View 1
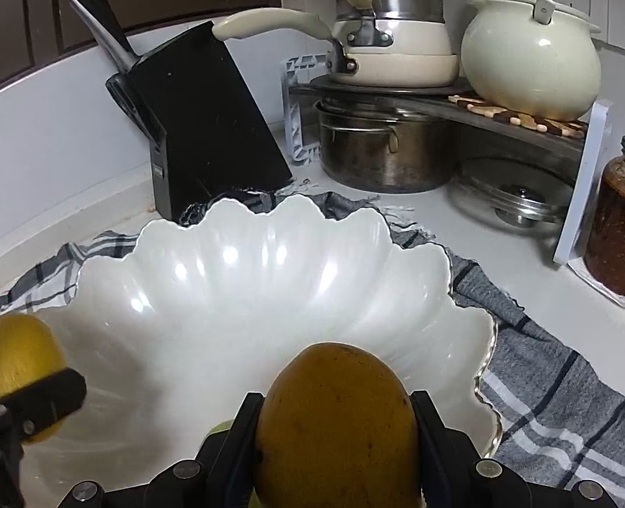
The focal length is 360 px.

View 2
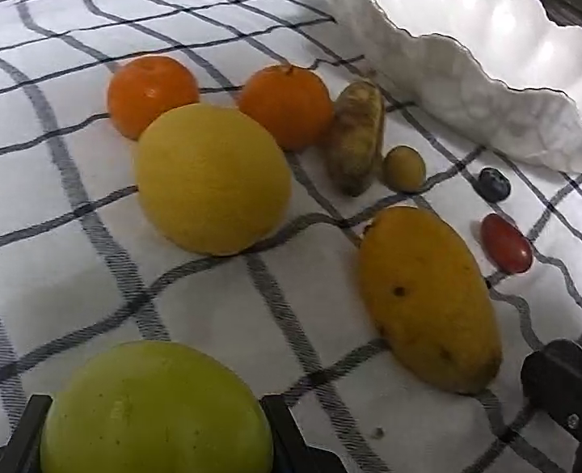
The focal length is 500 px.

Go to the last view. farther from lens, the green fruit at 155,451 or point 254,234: Point 254,234.
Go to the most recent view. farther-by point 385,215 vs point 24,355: 2 in.
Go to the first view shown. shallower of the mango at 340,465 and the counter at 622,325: The mango.
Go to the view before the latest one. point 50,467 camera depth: 5 in.
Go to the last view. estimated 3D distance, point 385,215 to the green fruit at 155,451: 5 in.
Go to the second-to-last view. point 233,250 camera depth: 11 in.
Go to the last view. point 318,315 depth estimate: 7 in.
